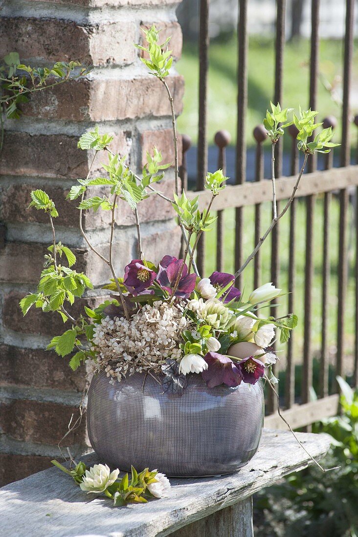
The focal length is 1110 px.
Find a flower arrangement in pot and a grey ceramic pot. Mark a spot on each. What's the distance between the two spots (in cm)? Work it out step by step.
Flower arrangement in pot: at (169, 320), depth: about 151.7 cm
Grey ceramic pot: at (174, 425), depth: about 150.8 cm
Gap across the image: about 14.4 cm
Depth gap = 151.7 - 150.8 = 0.9 cm
Distance = sqrt(gap across the image^2 + depth gap^2) = sqrt(14.4^2 + 0.9^2) = 14.4 cm
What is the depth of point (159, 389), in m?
1.51
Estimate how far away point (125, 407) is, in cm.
151.9
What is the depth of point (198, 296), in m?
1.58
